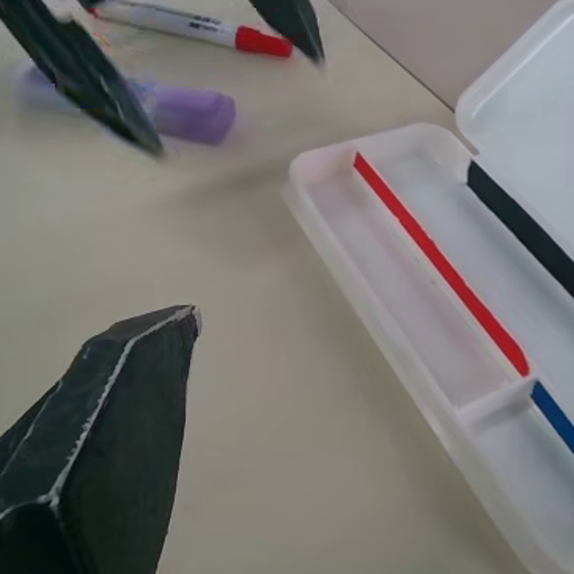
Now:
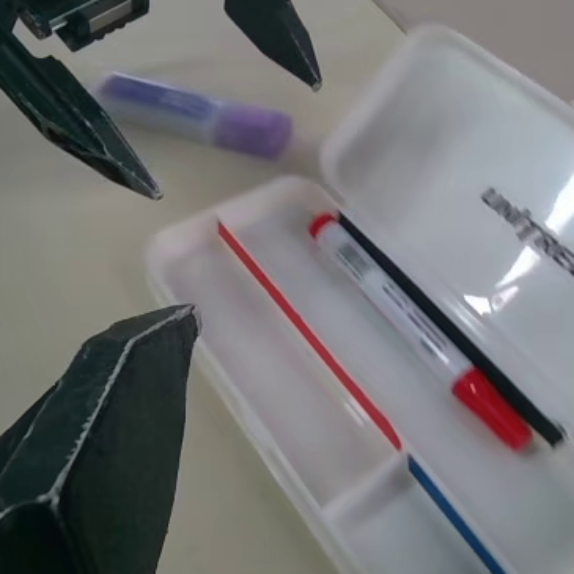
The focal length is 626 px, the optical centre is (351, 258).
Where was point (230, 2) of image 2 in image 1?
moved
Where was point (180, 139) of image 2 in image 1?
hidden
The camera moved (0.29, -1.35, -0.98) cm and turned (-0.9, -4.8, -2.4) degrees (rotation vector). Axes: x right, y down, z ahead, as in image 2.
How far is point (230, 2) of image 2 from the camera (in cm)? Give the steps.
Same point in image 1: it moved, so can't triangulate
Depth ~ 25.0 cm
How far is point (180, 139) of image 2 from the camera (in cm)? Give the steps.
Same point in image 1: hidden, so can't triangulate
Depth ~ 32.5 cm
